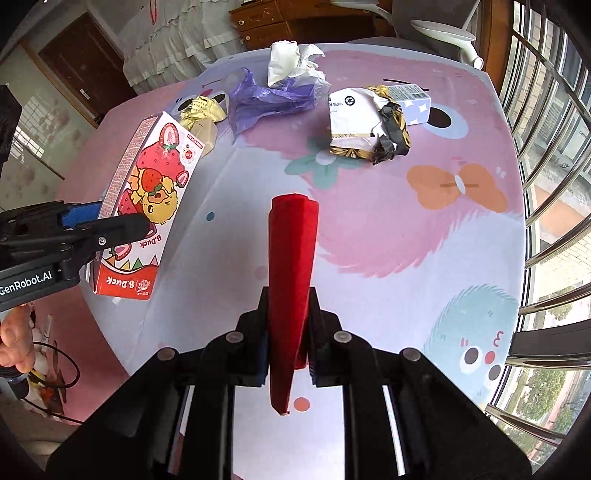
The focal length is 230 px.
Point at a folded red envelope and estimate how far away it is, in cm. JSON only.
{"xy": [291, 258], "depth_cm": 8.2}
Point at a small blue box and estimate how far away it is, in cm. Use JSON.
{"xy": [412, 101], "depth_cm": 16.6}
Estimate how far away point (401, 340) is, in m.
0.126
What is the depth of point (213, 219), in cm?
21.6
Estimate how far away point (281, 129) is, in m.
0.245
